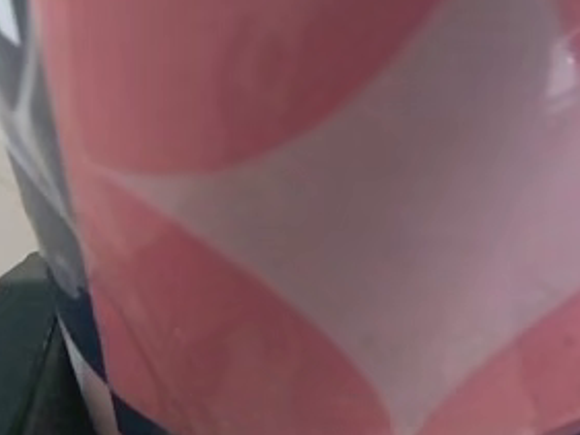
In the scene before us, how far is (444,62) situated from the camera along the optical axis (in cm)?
4.8

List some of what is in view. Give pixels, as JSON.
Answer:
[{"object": "pink tube", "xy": [382, 128]}]

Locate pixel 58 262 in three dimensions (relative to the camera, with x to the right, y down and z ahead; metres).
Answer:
(-0.017, 0.003, 0.059)

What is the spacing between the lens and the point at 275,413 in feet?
0.18

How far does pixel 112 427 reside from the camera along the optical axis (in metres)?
0.06

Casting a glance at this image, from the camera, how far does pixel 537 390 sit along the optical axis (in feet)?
0.18

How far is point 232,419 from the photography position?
56 mm

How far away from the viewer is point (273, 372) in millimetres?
54

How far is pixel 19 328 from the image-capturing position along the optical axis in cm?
6.8

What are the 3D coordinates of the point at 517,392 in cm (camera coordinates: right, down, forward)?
(1.5, 1.2, 5.6)

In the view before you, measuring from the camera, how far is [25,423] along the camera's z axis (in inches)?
2.36
